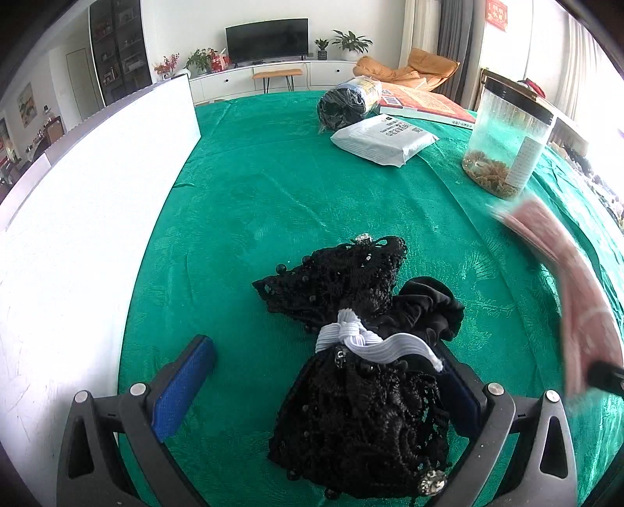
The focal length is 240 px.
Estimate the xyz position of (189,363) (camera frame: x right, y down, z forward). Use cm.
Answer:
(-5.1, 3.8, 8.2)

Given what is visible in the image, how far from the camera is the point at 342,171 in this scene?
0.667 ft

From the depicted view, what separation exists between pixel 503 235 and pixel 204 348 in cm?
23.3

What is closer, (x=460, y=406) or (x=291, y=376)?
(x=460, y=406)

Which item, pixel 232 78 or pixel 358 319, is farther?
pixel 232 78

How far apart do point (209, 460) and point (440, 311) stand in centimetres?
12.8

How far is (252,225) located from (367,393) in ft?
0.437

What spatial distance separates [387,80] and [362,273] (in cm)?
195.3

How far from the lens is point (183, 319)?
12.0 centimetres

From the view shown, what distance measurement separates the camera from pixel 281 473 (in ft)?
0.249

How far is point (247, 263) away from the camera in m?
0.143

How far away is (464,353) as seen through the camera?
0.107 m

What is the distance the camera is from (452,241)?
15.5 cm

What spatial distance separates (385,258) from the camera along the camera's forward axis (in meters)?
0.102

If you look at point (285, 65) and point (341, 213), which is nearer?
point (341, 213)

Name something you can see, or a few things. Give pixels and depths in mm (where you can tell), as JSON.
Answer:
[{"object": "white packet", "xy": [384, 137], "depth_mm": 214}, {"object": "black lid", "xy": [520, 98]}, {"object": "dark wrapped roll", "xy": [347, 101], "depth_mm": 225}, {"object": "orange book", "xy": [421, 103], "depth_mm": 314}, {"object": "green tablecloth", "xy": [273, 187], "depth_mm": 189}, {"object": "white board", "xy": [98, 195]}]

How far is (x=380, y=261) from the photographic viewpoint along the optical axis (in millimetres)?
102

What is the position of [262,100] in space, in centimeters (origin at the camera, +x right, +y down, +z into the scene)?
(-10.0, -31.5, 36.5)
